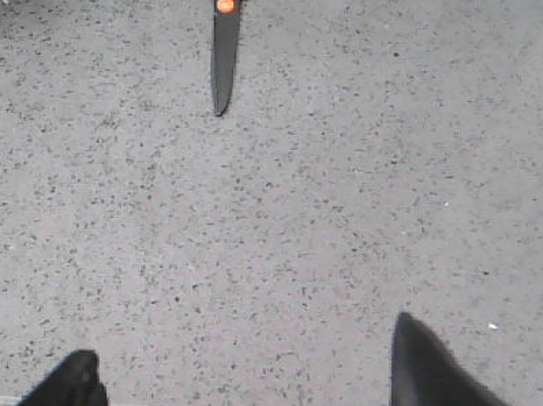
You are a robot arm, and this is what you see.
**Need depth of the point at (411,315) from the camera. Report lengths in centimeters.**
29.2

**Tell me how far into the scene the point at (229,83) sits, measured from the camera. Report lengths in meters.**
0.357

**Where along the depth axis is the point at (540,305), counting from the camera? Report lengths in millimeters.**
304

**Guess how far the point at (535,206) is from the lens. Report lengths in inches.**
13.2

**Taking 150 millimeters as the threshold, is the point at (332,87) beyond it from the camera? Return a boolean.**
true

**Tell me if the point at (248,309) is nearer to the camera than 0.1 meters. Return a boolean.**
false

